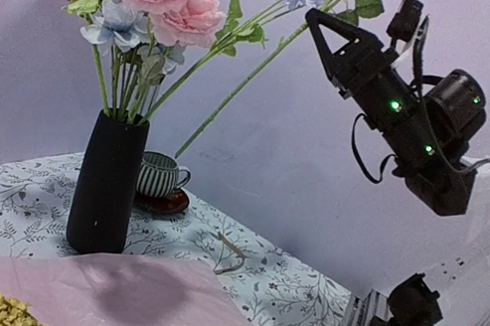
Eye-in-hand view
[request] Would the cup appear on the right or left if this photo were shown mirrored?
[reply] Right.
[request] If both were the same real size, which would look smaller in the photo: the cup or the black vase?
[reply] The cup.
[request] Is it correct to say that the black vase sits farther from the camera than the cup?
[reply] No.
